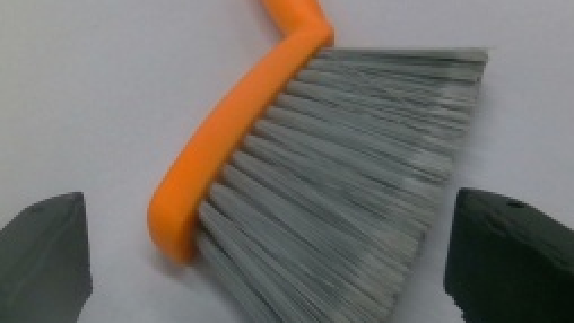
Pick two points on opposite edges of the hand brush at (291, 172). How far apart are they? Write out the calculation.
Physical size ≈ 7.6 cm
Edges: (195, 136), (427, 223)
Apparent size = √((427 − 195)² + (223 − 136)²) = 248 px
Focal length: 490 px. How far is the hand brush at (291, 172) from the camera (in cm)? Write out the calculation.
Depth = focal length × physical size / apparent size = 490 × 7.6 / 248 = 15.0 cm
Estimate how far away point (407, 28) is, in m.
0.23
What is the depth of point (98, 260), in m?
0.16
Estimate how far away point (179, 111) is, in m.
0.20
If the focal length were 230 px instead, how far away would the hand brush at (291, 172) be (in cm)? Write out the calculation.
Depth = focal length × physical size / apparent size = 230 × 7.6 / 248 = 7.0 cm
